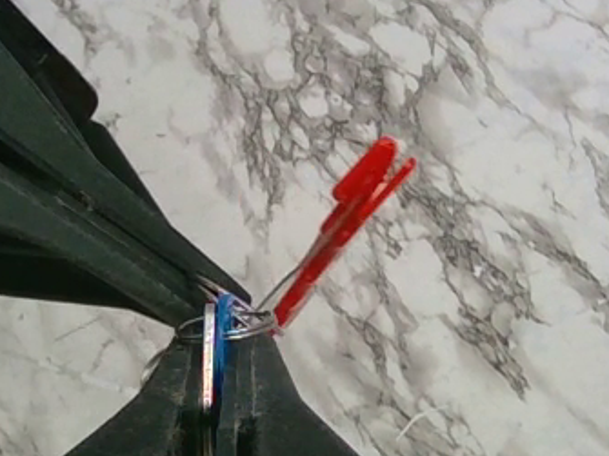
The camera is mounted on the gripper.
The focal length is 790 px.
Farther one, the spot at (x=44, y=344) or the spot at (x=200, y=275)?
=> the spot at (x=44, y=344)
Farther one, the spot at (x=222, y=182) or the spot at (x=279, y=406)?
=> the spot at (x=222, y=182)
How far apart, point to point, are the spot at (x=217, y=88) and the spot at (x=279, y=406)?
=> 20.1 inches
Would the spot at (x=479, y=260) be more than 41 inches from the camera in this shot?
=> no
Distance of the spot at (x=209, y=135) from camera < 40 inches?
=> yes
